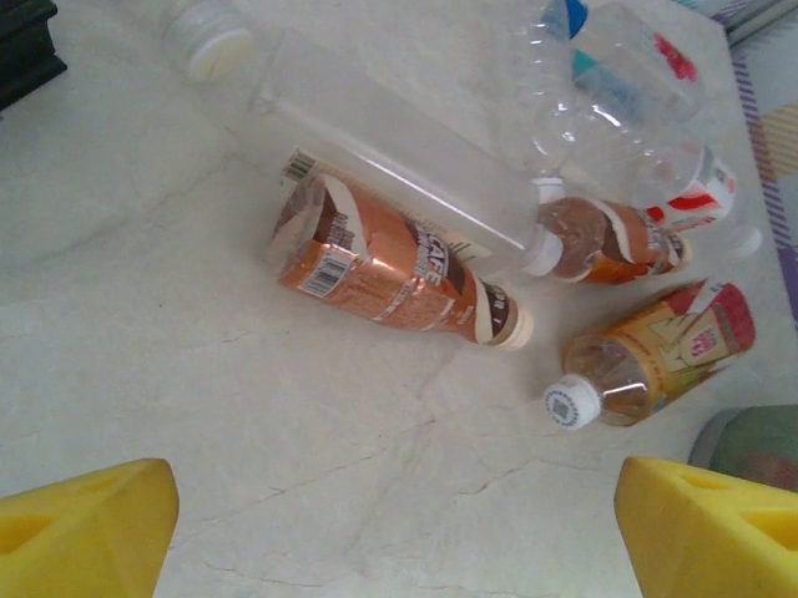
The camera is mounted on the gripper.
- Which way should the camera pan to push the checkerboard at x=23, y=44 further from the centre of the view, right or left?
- right
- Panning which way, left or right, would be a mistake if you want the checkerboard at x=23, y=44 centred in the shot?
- right
